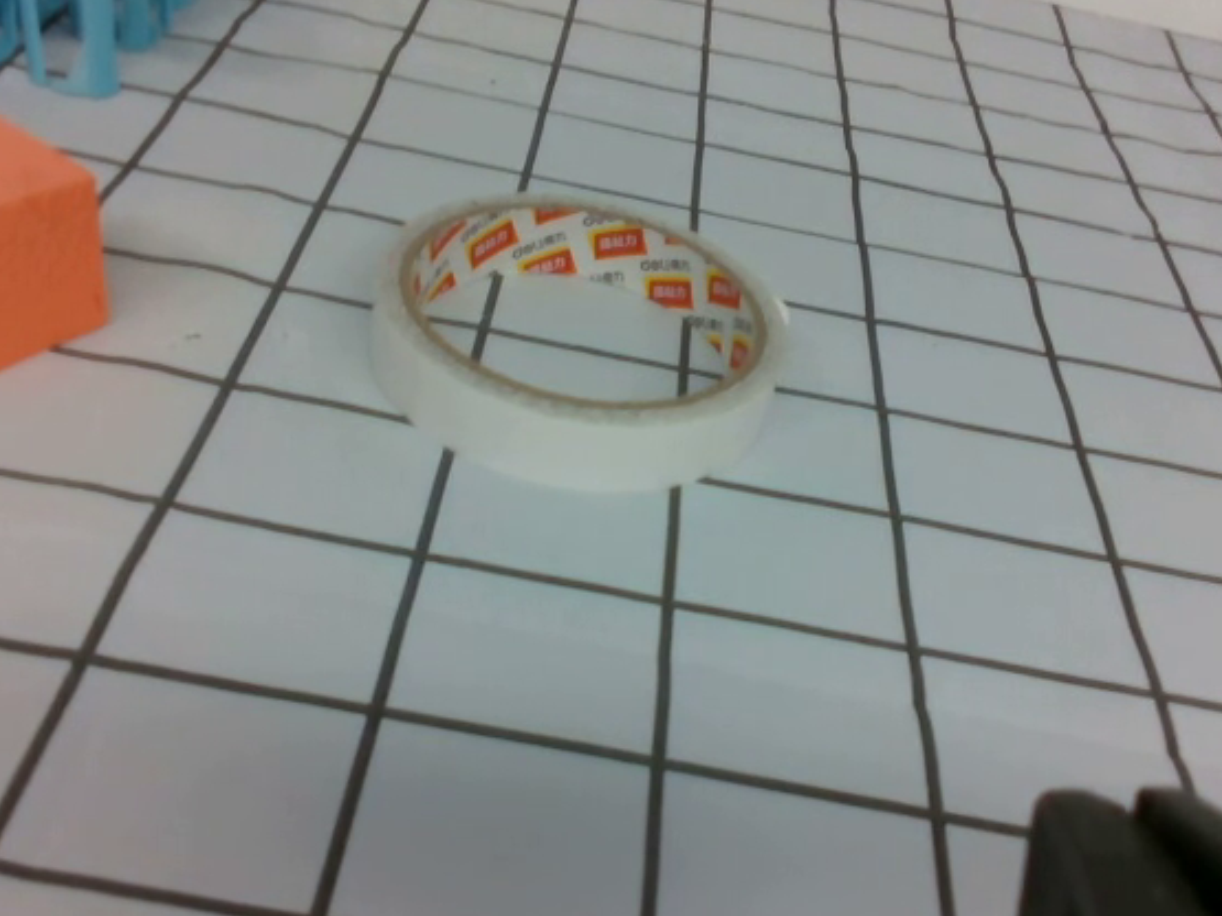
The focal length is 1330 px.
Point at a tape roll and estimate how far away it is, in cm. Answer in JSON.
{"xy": [536, 434], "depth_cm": 29.0}
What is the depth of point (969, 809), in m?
0.253
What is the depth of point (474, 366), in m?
0.293
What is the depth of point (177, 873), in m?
0.212
